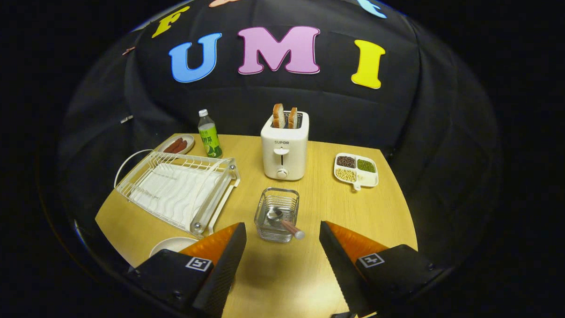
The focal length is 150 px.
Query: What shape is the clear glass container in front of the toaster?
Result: Roughly rectangular
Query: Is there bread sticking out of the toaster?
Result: Yes, it is.
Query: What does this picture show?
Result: A wide-angle view over a gripper's two jaws shows a wooden table with a toaster, a dish rack, a bottle, a glass container and a divided dish, in front of a black curtain with colorful letters.
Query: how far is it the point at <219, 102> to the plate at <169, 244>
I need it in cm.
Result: approx 68.2 centimeters
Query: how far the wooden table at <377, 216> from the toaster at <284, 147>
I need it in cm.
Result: ~31.3 centimeters
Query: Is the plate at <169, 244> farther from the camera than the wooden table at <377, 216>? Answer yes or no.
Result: no
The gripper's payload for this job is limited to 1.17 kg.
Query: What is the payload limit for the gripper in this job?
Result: 1.17 kg
